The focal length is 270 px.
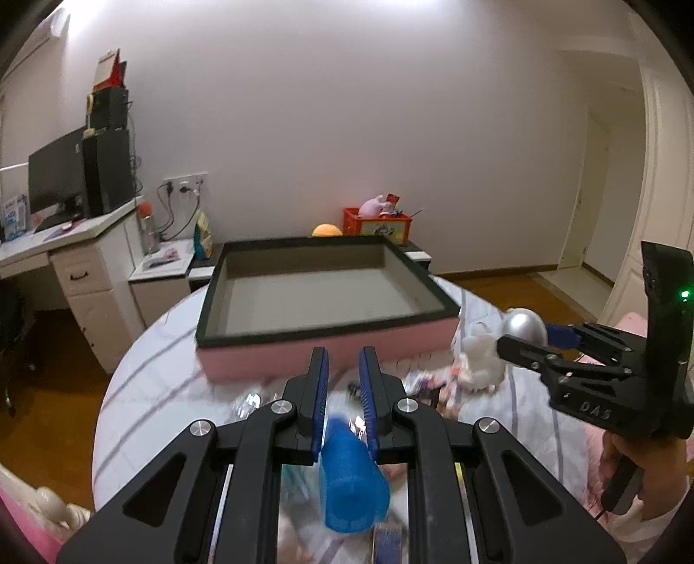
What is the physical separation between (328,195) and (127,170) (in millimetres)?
1083

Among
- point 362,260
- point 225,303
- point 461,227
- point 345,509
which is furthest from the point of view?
point 461,227

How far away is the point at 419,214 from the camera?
161.3 centimetres

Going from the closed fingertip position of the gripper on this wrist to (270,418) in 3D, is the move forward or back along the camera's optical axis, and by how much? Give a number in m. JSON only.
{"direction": "back", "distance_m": 0.064}

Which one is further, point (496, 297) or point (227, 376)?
point (496, 297)

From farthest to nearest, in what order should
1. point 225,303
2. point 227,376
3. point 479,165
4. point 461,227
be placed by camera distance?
point 461,227, point 479,165, point 225,303, point 227,376

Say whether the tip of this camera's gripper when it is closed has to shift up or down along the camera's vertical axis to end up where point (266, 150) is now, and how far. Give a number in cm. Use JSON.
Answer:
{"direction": "up", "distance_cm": 70.8}

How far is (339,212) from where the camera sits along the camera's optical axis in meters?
1.463

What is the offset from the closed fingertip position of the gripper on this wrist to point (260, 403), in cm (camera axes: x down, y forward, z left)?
(7.4, 9.2, 7.4)

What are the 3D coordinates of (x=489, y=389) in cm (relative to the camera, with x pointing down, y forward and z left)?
(11.2, 24.2, -16.1)

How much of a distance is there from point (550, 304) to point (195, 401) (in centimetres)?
249.6

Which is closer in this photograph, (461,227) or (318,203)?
(318,203)

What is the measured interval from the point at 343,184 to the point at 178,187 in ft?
2.899

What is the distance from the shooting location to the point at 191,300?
1.167 feet

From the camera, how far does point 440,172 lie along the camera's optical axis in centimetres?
150.3

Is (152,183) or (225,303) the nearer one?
(225,303)

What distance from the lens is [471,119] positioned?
1.356 m

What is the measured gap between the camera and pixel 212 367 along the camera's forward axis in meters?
0.227

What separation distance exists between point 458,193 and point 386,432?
1.864 metres

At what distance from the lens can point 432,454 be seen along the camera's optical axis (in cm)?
5.2

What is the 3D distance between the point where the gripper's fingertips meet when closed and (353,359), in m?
0.141

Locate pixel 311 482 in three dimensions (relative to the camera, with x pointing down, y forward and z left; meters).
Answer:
(0.146, 0.158, 0.022)

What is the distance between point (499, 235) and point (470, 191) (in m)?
0.554

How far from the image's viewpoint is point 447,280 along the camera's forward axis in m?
1.934

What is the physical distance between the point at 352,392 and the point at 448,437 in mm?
194

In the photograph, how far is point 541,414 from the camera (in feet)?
0.664

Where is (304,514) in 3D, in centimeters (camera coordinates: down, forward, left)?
(16.3, 13.7, 2.5)
